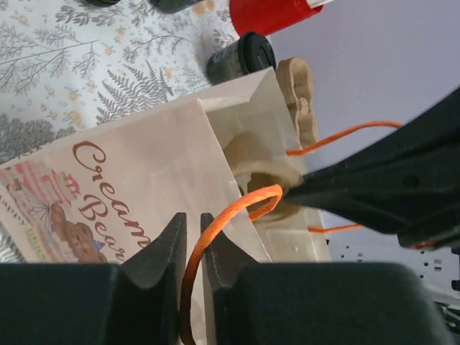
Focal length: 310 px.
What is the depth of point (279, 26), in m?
0.625
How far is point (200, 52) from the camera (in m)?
0.565
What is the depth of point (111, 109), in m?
0.428
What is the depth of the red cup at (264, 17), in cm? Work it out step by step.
Real span ≈ 15.5 cm
Opposite edges: (231, 17), (309, 17)
Span in the image = 309 - 231 = 78 px
Depth = focal length * real span / span in the image = 310 * 15.5 / 78 = 61.6 cm
